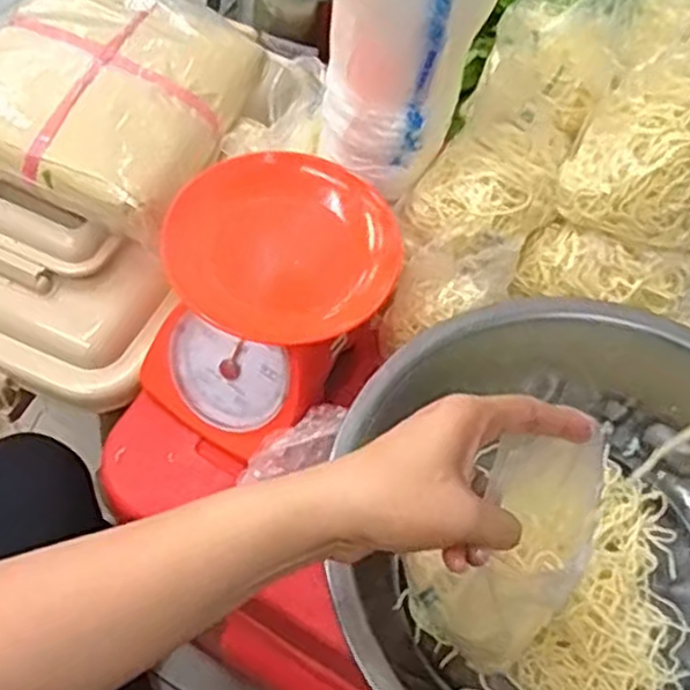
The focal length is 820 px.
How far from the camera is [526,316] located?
0.636 metres

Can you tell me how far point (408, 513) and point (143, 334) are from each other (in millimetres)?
384

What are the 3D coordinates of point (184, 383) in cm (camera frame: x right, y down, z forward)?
(-13.3, 3.2, 66.2)

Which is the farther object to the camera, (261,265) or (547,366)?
(547,366)

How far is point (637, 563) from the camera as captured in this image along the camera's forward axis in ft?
2.154

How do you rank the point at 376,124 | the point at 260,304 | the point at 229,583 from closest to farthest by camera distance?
the point at 229,583 → the point at 260,304 → the point at 376,124

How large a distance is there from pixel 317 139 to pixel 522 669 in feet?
1.503

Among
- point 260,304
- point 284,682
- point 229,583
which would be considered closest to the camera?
point 229,583

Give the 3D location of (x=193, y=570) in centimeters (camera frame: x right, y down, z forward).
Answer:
(-7.1, 10.6, 37.7)

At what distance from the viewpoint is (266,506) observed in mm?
384

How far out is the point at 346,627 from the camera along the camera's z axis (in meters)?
0.498

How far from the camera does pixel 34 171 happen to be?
2.102 feet

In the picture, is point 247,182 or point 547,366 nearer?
point 247,182

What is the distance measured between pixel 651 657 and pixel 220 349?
38.7cm

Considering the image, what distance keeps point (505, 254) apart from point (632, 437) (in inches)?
7.58

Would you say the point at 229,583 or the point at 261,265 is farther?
the point at 261,265

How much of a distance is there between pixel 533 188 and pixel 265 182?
0.731 ft

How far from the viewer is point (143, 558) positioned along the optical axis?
375mm

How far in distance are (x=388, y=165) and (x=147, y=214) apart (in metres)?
0.196

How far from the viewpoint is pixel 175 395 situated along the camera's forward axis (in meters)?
0.663

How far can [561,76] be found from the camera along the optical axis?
2.152 feet

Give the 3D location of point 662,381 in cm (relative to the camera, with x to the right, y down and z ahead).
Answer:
(24.8, 3.0, 67.8)

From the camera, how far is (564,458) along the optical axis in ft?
1.649
